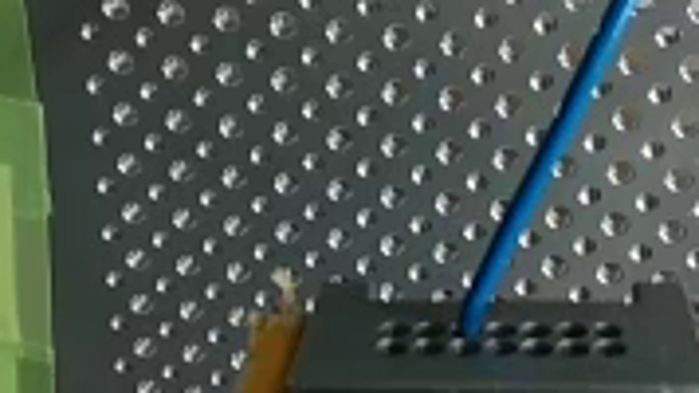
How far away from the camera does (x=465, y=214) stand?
0.422 meters

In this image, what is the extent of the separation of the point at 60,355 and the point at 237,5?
17.5cm

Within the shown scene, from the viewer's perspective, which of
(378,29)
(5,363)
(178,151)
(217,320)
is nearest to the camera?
(378,29)

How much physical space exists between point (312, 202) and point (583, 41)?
118 millimetres

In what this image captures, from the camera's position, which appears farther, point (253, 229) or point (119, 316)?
point (119, 316)

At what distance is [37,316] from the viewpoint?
1.615 feet

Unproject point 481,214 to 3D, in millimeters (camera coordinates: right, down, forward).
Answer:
(47, 6, 420)

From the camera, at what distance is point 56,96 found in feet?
1.461

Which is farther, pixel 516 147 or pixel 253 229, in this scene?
pixel 253 229

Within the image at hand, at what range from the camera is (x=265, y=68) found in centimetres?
41.8

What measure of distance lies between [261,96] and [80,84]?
6.8cm

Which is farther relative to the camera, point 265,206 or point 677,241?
point 265,206

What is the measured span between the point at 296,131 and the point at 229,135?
25 millimetres

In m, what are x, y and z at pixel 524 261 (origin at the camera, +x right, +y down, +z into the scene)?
(0.063, 0.023, 0.422)

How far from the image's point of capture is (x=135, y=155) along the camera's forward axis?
44.7 cm

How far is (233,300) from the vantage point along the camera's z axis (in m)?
0.464

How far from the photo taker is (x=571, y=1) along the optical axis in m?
0.381

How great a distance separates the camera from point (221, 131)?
0.434 meters

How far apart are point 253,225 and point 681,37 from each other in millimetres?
172

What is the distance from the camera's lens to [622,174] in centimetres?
40.2

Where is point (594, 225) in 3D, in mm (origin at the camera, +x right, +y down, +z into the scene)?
(86, 10, 409)

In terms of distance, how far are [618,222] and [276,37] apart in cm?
13.6

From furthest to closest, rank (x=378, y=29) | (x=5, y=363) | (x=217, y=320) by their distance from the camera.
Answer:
(x=5, y=363) > (x=217, y=320) > (x=378, y=29)
